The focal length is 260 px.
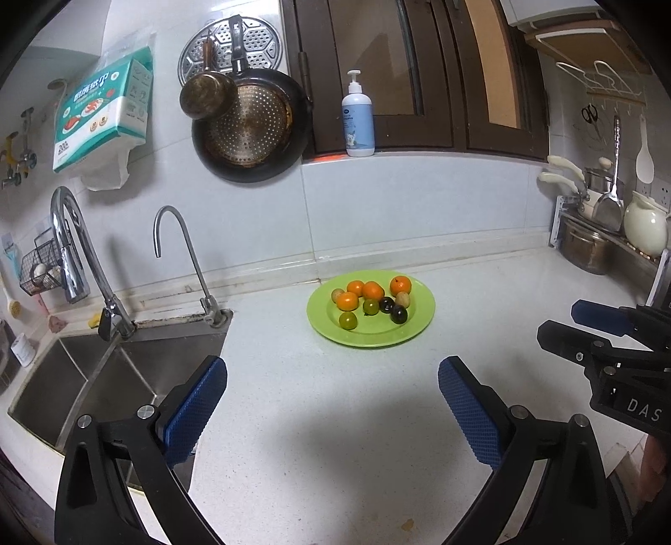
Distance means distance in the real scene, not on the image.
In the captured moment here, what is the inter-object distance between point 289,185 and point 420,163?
270 mm

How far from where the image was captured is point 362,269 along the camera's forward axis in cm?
55.9

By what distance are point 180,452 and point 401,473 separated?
9.02 inches

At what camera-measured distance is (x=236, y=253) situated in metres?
0.52

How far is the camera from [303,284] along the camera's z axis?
0.55m

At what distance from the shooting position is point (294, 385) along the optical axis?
0.32m

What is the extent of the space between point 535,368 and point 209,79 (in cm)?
64.8

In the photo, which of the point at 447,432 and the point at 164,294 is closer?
the point at 447,432

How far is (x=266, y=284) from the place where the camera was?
21.72 inches

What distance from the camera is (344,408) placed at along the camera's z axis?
284 millimetres

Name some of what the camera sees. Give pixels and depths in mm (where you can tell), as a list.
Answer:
- soap bottle [358, 122]: 423 mm
- green plate [414, 325]: 377 mm
- steel sink [97, 377]

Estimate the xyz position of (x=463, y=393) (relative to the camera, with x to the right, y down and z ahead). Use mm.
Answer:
(49, 41, 82)

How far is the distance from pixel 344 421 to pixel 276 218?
1.284 feet

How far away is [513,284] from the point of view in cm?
45.2

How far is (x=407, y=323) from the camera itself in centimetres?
38.5

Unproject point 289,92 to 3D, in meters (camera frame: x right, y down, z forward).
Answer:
(-0.072, -0.324, 0.345)

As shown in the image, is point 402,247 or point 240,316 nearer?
point 240,316

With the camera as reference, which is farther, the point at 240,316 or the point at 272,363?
the point at 240,316
